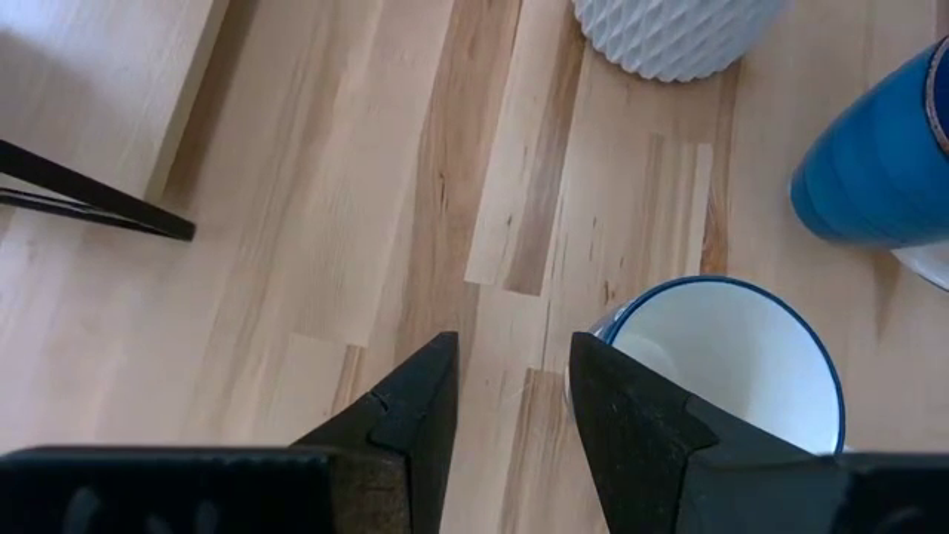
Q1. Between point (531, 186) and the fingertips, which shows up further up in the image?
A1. point (531, 186)

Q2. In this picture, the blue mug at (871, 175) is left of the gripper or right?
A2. right

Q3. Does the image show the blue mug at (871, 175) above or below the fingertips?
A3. above

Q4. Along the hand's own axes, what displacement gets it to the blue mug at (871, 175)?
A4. 17.0cm to the right, 2.2cm up and 12.5cm forward

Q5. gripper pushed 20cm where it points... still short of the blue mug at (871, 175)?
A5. no

